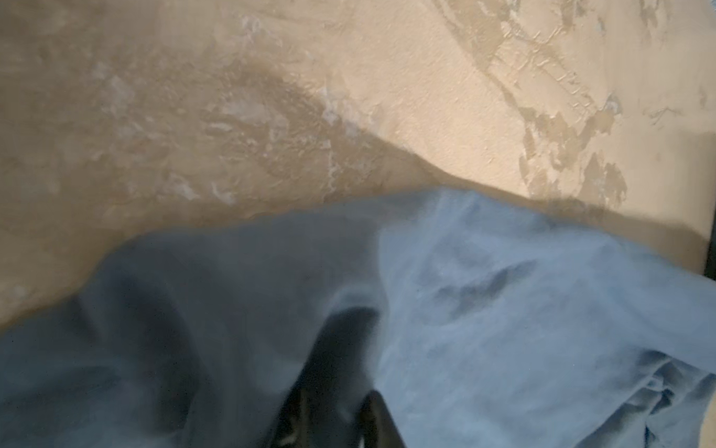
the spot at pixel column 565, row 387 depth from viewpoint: 22.4 centimetres
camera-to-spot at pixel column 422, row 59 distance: 15.0 centimetres
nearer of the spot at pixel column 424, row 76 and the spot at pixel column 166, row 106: The spot at pixel column 166, row 106
